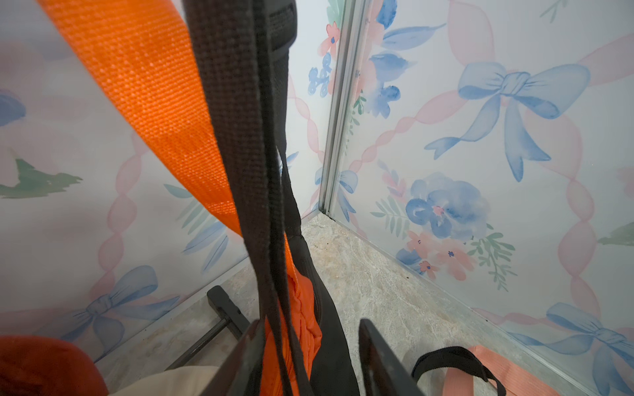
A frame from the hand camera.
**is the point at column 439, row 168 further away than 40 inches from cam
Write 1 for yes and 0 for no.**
0

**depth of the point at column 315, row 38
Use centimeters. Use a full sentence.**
In camera coordinates, the point at column 315, row 38 has a depth of 40.1 centimeters.

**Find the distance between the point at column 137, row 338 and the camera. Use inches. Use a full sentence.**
The z-distance from the camera to the point at column 137, row 338 is 14.3 inches.

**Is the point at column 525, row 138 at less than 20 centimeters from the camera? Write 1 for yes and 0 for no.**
0

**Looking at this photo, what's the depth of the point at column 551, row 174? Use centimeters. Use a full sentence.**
The distance from the camera to the point at column 551, row 174 is 33.5 centimeters.

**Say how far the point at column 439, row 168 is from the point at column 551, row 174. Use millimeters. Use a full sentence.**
Taking depth into account, the point at column 439, row 168 and the point at column 551, row 174 are 153 millimeters apart.

